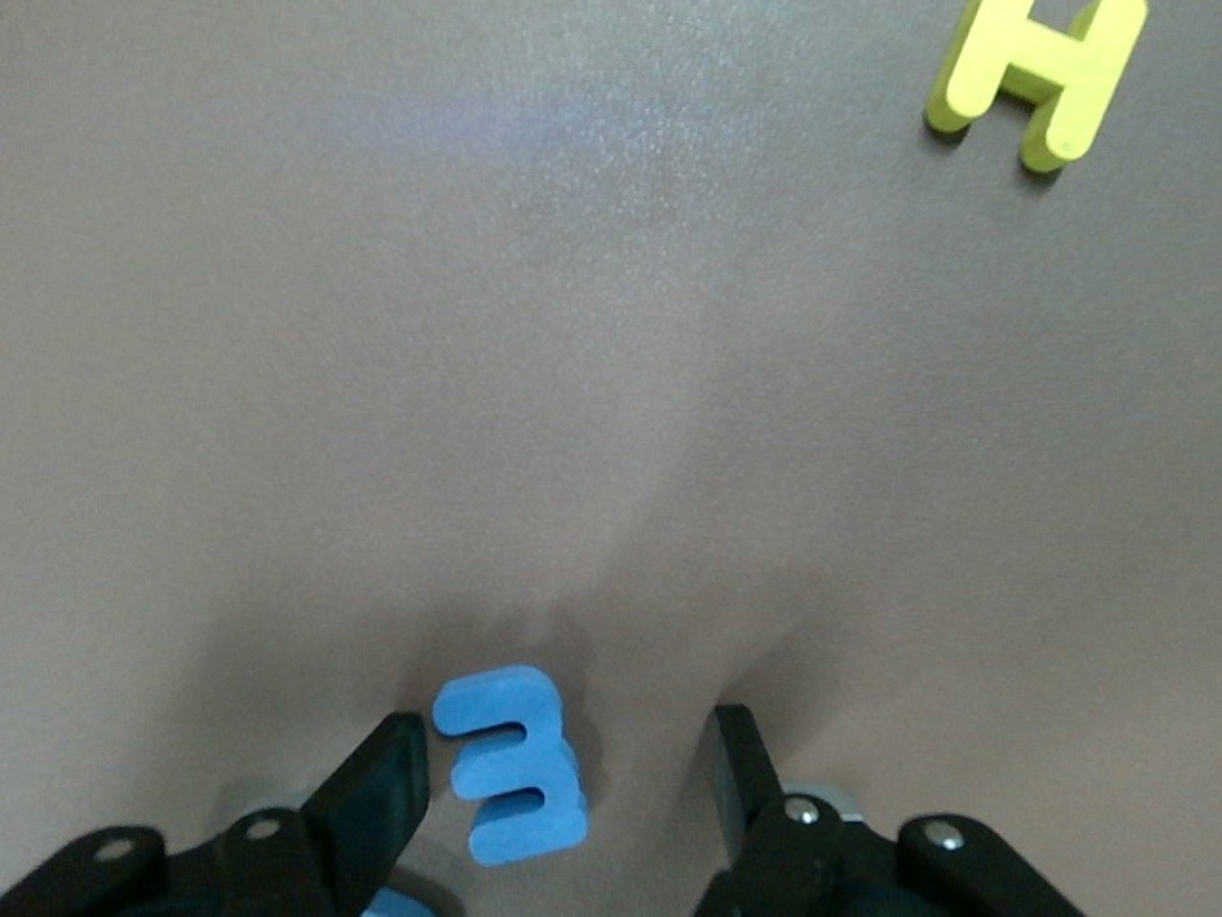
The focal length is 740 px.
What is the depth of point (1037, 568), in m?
0.15
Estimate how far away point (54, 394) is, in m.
0.14
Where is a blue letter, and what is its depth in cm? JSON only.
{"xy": [512, 788], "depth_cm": 14.4}
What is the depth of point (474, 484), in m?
0.15
